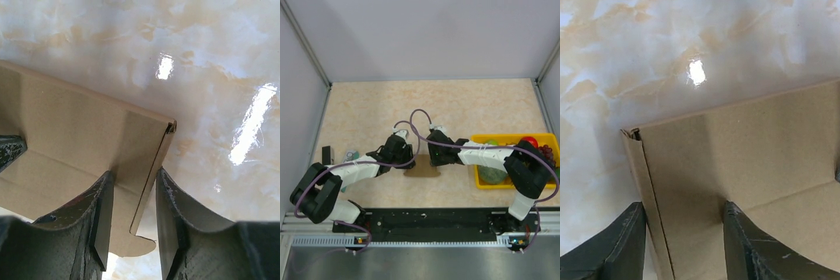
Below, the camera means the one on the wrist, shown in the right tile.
The depth of the paper box @ 768,162 is six inches.
For alignment with the paper box @ 768,162, the direction of travel is right.
